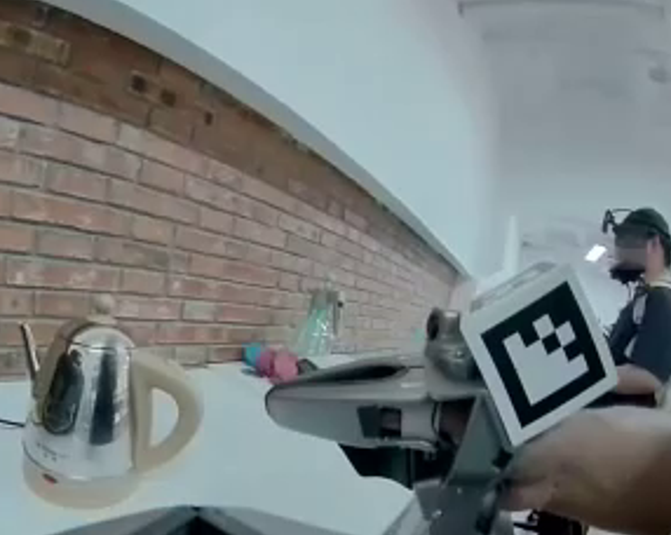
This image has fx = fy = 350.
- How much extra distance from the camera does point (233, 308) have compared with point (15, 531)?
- ~78.8 cm
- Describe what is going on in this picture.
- A hand-held gripper with a black-and-white square marker on it is held over a white tabletop beside a brick wall. Various items sit on the tabletop, including a shiny metal kettle with a cream handle and some colourful objects further back. Someone in dark clothing is visible on the right.
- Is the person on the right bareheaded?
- No, they're wearing a dark cap.
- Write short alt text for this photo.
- A gripper with a printed marker over a white table with a kettle, next to a brick wall.
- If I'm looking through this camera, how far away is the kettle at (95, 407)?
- ~28.9 cm
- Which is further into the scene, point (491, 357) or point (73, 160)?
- point (73, 160)
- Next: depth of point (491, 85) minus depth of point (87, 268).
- ~253.8 cm
